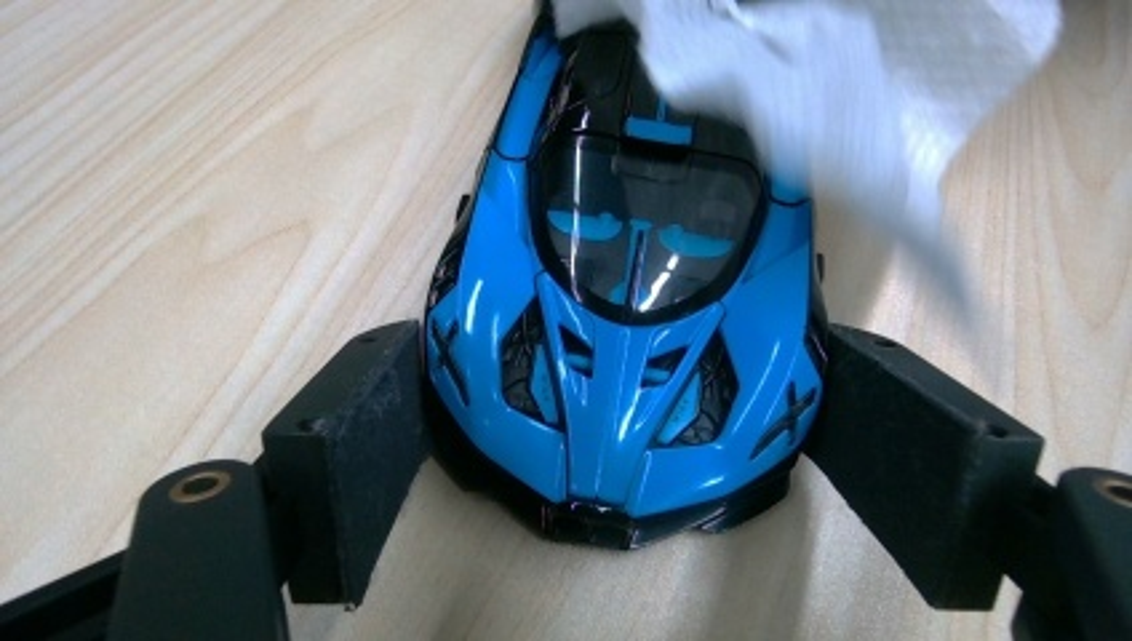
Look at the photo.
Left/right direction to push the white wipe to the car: left.
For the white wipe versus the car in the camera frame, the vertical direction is up.
